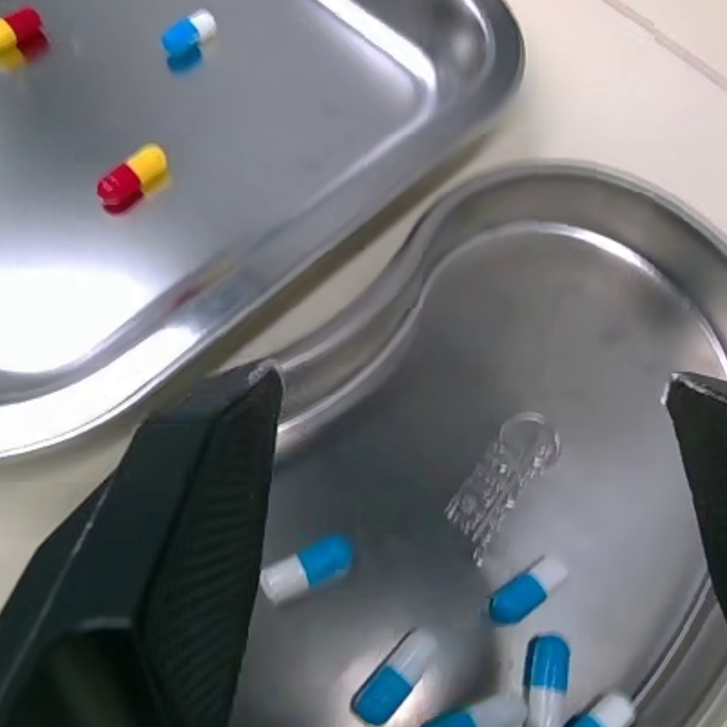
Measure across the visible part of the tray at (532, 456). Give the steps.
True span ≈ 13.6 cm
Edge pixels: (502, 688), (570, 165)
Span in the image = √((570 − 502)² + (688 − 165)²) = 527 px
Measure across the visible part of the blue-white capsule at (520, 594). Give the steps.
True span ≈ 2.1 cm
Edge pixels: (492, 619), (559, 561)
Span in the image = √((559 − 492)² + (619 − 561)²) = 89 px
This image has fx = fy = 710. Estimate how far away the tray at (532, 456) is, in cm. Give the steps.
Distance = focal length × true span ÷ span in the image = 710 × 13.6 ÷ 527 = 18.3 cm
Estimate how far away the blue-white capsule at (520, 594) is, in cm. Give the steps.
Distance = focal length × true span ÷ span in the image = 710 × 2.1 ÷ 89 = 16.8 cm
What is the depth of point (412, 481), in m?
0.167
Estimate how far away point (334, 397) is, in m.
0.170
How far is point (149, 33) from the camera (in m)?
0.226
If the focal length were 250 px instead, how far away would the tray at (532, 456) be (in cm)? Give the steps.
Distance = focal length × true span ÷ span in the image = 250 × 13.6 ÷ 527 = 6.5 cm
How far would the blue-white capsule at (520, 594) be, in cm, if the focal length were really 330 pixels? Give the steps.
Distance = focal length × true span ÷ span in the image = 330 × 2.1 ÷ 89 = 7.8 cm
